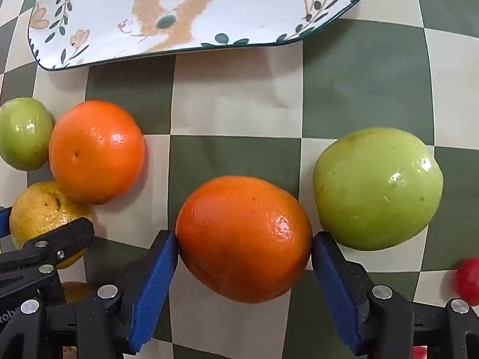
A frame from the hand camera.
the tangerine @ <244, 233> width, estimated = 5.7 centimetres
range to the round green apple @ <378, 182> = 9.4 centimetres
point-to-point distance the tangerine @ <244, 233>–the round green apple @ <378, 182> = 5.3 centimetres
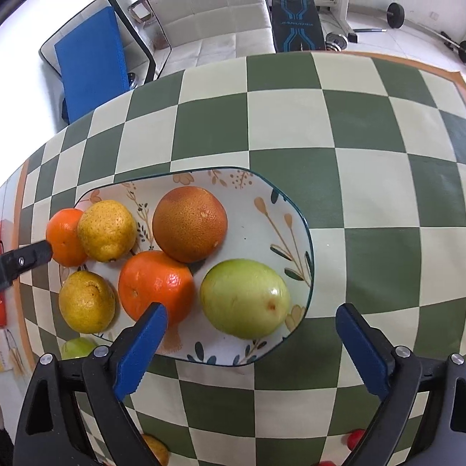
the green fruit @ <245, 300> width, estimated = 5.5 centimetres
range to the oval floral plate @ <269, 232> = 17.0 centimetres
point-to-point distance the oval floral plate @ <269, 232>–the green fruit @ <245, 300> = 6.6 centimetres
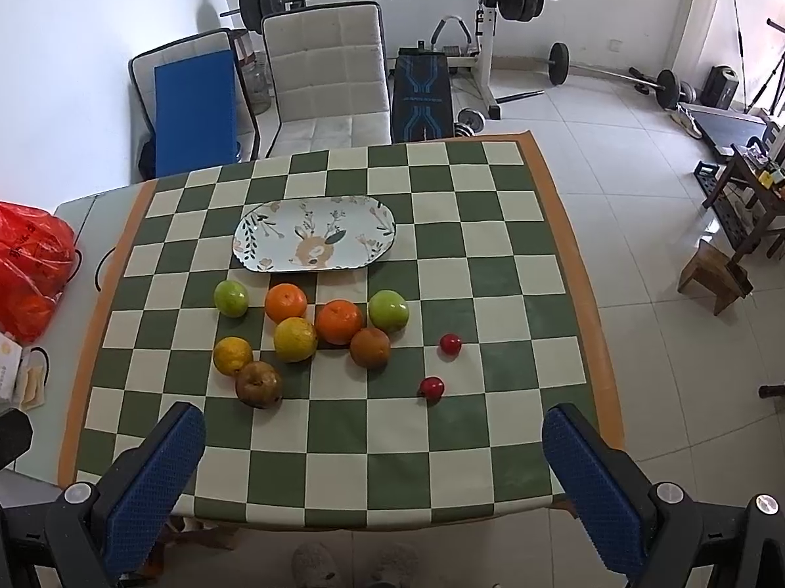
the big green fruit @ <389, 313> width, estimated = 5.6 centimetres
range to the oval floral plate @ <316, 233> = 67.4 centimetres
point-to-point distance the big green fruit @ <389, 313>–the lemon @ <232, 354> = 22.7 centimetres
